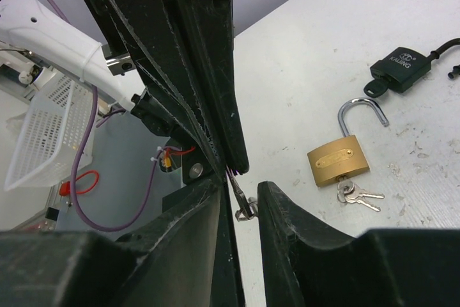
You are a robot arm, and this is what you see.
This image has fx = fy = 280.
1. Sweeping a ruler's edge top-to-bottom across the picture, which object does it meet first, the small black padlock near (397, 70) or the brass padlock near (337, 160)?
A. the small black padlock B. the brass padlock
A
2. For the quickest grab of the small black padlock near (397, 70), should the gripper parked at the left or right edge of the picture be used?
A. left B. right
B
